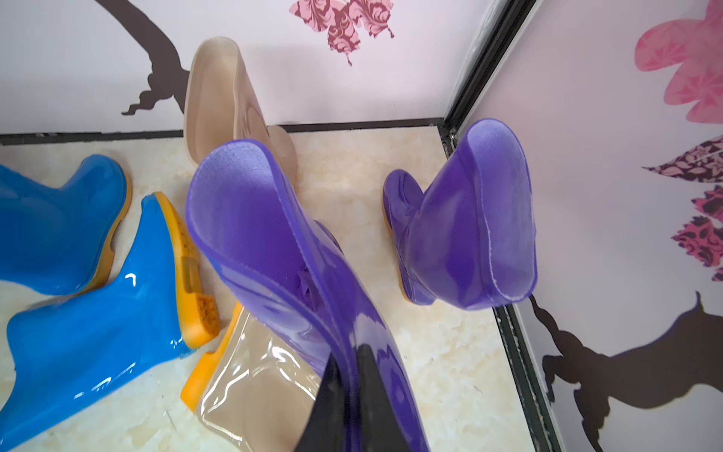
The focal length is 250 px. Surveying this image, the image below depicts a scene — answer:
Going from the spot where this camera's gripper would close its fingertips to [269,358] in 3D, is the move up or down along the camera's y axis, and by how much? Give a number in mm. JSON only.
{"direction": "down", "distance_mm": 136}

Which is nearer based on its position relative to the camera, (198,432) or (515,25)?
(198,432)

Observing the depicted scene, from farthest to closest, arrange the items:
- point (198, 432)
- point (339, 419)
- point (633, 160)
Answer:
point (198, 432) > point (633, 160) > point (339, 419)

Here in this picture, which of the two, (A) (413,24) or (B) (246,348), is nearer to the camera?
(B) (246,348)

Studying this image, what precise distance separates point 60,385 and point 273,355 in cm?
27.7

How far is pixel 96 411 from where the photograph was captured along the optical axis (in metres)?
0.36

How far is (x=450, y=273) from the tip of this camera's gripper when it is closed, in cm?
18.3

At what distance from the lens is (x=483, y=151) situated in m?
0.24

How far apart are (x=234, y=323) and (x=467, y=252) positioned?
0.31 meters

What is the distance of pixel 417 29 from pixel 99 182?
0.63 metres

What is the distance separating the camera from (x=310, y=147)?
55.8 centimetres

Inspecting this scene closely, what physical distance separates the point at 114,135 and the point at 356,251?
1.915 ft

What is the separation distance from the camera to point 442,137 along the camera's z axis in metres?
0.62

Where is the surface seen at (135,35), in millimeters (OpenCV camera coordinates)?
(-361, -281, 421)

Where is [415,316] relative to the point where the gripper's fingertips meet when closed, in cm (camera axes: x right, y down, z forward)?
(10.8, 10.9, 34.0)

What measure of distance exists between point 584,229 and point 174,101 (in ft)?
2.49

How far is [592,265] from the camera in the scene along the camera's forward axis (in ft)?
1.15

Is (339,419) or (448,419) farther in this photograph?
(448,419)

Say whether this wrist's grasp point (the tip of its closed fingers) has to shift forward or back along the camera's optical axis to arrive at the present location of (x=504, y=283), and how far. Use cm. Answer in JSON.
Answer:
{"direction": "forward", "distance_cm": 10.0}

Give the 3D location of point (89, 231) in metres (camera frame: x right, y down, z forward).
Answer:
(-0.423, 0.022, 0.408)

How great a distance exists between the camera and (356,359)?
0.287ft

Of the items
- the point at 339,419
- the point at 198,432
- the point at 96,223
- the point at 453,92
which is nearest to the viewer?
the point at 339,419

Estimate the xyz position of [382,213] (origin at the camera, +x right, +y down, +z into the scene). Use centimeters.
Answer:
(6.1, -0.8, 50.7)

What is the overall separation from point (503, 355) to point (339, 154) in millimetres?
464

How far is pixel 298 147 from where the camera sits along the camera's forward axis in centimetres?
55.7

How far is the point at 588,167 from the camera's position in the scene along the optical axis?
0.35m

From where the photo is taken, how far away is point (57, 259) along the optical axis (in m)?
0.36
